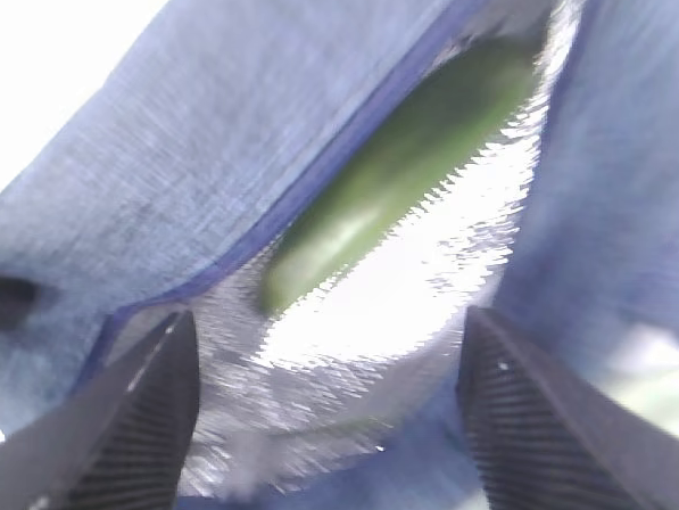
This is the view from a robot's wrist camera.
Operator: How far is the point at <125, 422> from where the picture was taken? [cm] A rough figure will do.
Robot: Roughly 8 centimeters.
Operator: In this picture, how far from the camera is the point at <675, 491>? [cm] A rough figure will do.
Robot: About 6 centimeters from the camera.
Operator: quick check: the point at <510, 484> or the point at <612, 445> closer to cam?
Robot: Looks like the point at <612, 445>.
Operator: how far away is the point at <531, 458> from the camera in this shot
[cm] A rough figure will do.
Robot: About 9 centimeters.
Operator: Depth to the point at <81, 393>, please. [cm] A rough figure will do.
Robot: I'd estimate 9 centimeters.
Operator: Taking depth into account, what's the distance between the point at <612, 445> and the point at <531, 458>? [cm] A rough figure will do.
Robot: Straight line: 2 centimeters.
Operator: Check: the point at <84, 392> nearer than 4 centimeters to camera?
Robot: no
